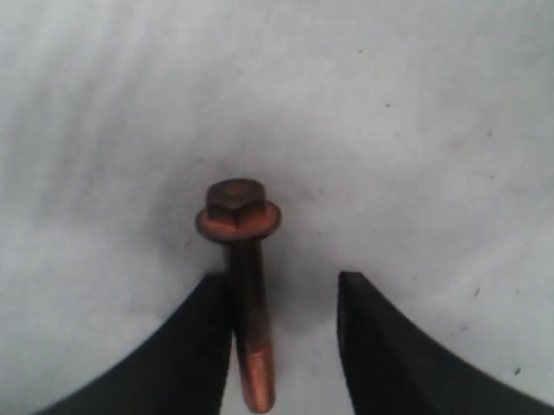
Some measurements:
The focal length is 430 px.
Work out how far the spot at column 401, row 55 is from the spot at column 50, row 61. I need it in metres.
Around 0.080 meters, point to point.

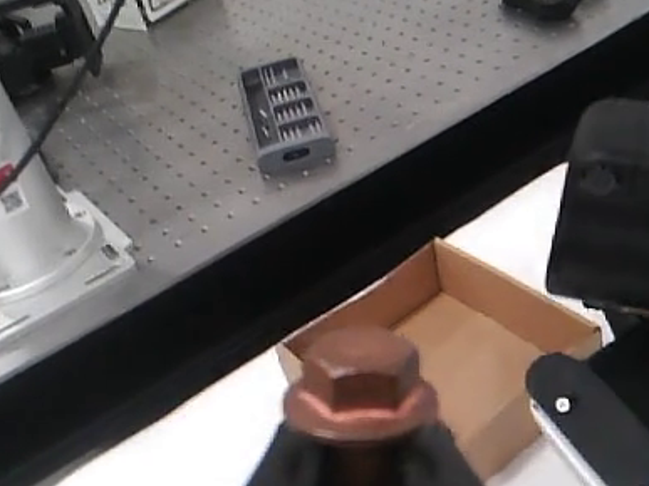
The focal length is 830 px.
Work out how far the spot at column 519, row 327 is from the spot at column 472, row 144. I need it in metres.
Around 0.225 meters, point to point.

